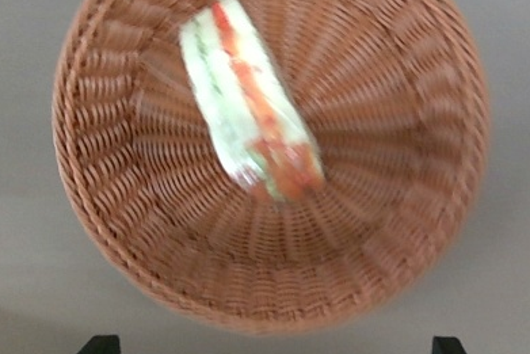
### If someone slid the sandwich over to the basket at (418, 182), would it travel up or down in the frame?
down

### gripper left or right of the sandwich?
right

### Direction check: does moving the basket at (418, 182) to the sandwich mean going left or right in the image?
left

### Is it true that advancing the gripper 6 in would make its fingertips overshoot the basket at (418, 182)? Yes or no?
no

